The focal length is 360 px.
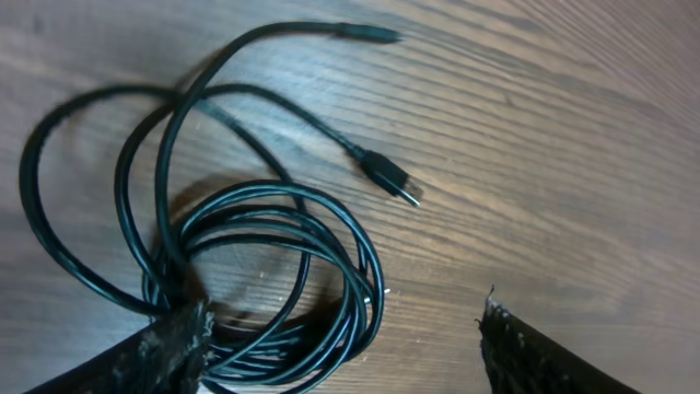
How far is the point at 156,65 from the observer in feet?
0.531

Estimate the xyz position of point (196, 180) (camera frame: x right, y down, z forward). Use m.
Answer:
(-0.078, -0.009, 0.178)

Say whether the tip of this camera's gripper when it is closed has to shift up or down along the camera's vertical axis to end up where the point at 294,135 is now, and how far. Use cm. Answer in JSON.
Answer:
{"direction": "up", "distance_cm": 6.7}

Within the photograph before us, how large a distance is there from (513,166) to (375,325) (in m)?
0.151

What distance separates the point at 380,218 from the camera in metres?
0.224

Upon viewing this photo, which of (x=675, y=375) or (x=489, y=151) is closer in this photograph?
(x=489, y=151)

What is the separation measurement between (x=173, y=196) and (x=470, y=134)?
7.26 inches

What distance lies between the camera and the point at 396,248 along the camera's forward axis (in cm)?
23.3

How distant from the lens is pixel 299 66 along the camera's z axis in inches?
7.33

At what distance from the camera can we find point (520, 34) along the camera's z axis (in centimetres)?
23.8

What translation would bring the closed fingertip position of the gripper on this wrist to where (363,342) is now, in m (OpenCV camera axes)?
(0.008, 0.052, 0.116)

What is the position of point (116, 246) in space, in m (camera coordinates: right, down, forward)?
(-0.113, 0.024, 0.170)

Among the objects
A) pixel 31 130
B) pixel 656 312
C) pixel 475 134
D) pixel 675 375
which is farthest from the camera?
pixel 675 375

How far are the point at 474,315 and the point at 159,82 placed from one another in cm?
25.9

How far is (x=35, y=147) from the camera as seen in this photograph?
0.151 m

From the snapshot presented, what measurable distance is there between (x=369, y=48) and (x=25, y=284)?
0.203 m

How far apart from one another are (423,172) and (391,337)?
11.6 centimetres

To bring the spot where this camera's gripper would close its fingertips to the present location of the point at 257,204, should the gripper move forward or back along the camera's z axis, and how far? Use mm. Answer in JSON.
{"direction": "forward", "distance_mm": 96}

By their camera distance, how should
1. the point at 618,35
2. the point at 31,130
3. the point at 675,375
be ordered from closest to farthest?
the point at 31,130 → the point at 618,35 → the point at 675,375

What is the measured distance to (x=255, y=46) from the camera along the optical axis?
17.6 cm

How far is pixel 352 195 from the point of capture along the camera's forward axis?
213 millimetres

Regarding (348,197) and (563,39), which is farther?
(563,39)

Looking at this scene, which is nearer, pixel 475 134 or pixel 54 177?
pixel 54 177

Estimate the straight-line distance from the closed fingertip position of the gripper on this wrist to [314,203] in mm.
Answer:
116

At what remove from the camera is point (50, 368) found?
0.557ft

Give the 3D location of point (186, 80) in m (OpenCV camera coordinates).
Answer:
(-0.078, -0.056, 0.168)

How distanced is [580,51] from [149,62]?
11.24 inches
